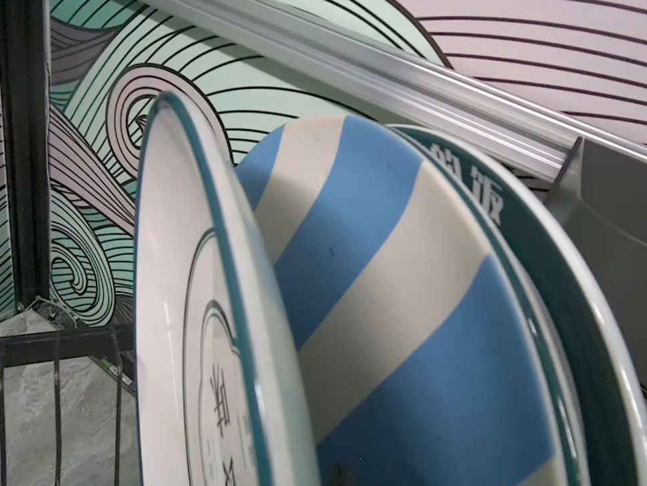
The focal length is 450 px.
What distance is the dark-teal plate at [610, 391] from the camera at? Measure in inches. Just the number. 4
Need depth of the spot at [335, 26] from the camera. Measure in inches. Just the number. 12
What's the camera depth reading for the spot at [278, 30]? Measure in inches. Just the number. 12
